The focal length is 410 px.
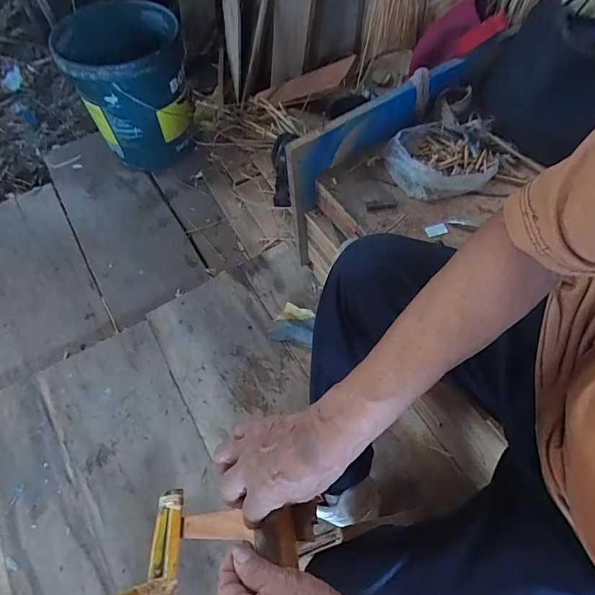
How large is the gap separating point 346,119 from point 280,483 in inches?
22.79

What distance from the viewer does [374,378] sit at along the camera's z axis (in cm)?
33.5

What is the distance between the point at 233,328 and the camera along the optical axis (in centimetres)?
93.5

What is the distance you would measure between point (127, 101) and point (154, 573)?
1.017 metres

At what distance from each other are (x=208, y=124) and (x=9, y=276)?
0.777 meters

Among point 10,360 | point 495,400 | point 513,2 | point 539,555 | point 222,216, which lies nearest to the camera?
point 539,555

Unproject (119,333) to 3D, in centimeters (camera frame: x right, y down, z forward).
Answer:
(-40.6, 8.4, 93.8)

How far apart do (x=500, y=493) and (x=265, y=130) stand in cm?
100.0

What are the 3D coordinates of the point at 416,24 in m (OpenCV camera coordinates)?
(0.335, -0.765, 1.191)

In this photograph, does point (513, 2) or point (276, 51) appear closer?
point (513, 2)

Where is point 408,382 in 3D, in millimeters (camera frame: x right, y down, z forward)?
(88, 67, 322)

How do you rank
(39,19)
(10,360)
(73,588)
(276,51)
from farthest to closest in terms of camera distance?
(39,19)
(276,51)
(10,360)
(73,588)

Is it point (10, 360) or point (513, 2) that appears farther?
point (10, 360)

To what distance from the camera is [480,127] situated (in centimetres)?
72.3

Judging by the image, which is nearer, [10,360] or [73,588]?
[73,588]

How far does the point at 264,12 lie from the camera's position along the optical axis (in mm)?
1328

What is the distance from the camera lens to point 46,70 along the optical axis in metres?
1.741

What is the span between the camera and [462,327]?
12.48 inches

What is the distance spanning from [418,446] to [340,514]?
0.768 feet

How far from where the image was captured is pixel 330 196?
71.7cm

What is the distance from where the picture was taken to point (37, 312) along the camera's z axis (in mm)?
1002

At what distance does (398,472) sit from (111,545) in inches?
21.07

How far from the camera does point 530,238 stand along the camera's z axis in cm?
29.3
